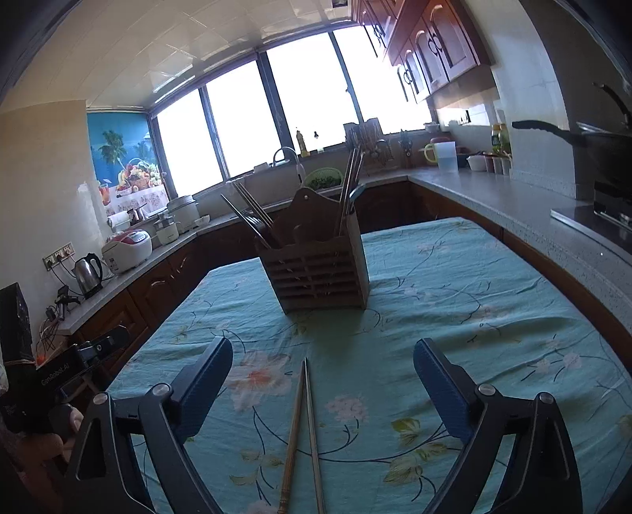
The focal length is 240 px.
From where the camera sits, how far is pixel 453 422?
0.063m

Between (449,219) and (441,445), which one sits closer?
(441,445)

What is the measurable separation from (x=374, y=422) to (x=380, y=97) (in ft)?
6.648

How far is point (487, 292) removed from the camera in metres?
0.275

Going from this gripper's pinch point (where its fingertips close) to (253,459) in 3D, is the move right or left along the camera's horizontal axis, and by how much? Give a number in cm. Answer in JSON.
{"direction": "left", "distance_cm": 6.2}

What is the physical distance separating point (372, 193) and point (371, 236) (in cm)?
75.9

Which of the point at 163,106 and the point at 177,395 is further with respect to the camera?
the point at 163,106

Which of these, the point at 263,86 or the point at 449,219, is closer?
the point at 449,219

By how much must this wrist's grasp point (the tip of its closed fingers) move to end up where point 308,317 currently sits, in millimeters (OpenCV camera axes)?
(-19, 32, 225)

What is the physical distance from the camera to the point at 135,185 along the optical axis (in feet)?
5.058

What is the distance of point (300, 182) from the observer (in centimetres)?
162.0

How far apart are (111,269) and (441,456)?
157.6 cm

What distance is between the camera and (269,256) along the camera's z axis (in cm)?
33.9

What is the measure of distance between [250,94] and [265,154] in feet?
1.887

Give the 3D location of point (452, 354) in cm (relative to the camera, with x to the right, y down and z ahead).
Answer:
(13.6, 8.6, 21.5)

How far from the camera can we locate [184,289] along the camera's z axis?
1.279 metres

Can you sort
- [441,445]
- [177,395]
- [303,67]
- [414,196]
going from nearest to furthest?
[177,395] < [441,445] < [414,196] < [303,67]

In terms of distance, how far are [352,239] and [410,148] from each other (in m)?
1.464

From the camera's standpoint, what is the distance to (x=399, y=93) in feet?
4.780

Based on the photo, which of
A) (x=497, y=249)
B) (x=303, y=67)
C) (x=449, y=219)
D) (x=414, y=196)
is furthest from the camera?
(x=303, y=67)

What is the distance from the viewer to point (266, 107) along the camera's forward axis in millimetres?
1625

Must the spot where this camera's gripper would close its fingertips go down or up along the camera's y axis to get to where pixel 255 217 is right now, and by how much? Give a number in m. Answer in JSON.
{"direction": "up", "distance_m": 0.119}

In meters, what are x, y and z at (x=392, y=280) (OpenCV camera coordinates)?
(0.115, 0.015, 0.379)

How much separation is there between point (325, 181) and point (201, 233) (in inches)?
34.75

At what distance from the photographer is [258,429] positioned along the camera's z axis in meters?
0.196

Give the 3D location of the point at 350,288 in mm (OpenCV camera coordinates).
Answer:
(40, 24, 328)

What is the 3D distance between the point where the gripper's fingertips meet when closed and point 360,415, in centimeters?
11.6
